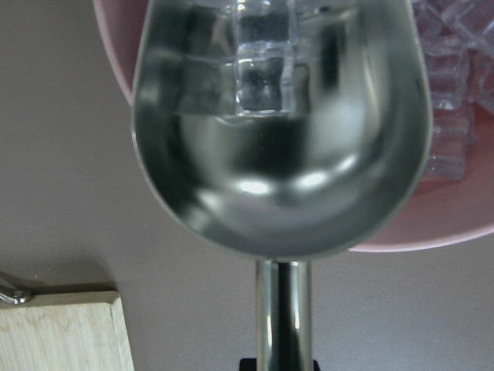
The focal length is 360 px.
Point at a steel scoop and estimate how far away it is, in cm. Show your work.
Location: (285, 177)
Edges: (151, 185), (414, 185)
Size in pixels = 414 - 151 = 263 px
Real size ~ 9.1 cm
Distance = focal length * real size / size in pixels = 360 * 9.1 / 263 = 12.5 cm
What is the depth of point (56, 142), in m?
0.23
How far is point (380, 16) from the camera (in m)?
0.12
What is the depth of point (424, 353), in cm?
26.1
